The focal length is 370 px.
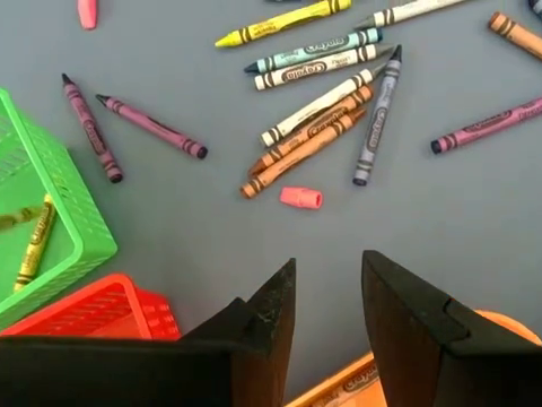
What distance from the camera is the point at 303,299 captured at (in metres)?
0.214

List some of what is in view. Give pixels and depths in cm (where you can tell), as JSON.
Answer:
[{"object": "orange tray", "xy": [514, 327]}, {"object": "yellow crayon", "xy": [33, 242], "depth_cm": 23.8}]

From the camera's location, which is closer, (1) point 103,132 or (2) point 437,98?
(2) point 437,98

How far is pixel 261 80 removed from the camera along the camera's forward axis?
0.234 m

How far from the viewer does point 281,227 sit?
8.78 inches

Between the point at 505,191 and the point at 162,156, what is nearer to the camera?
the point at 505,191

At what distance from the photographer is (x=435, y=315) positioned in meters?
0.066

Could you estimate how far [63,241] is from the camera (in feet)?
0.804

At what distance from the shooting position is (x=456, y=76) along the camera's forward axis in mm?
218

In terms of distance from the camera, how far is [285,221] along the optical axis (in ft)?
0.733

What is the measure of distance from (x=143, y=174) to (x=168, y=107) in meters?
0.048

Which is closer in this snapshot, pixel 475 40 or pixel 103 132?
pixel 475 40

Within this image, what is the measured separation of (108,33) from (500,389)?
30.5cm

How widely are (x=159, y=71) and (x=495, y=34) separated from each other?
0.218 m

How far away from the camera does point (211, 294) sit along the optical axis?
0.736ft

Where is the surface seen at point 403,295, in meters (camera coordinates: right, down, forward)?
(0.028, 0.019, 0.075)

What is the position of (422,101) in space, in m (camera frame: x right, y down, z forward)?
(0.093, -0.062, 0.219)

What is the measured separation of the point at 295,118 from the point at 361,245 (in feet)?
0.287
